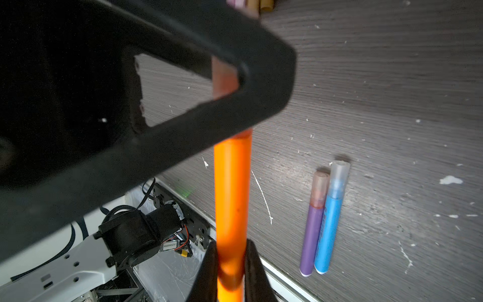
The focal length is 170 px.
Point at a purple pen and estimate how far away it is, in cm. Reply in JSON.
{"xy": [321, 177], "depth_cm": 18.3}
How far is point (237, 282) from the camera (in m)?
0.081
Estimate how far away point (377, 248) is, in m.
0.174
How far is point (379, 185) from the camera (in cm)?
16.1
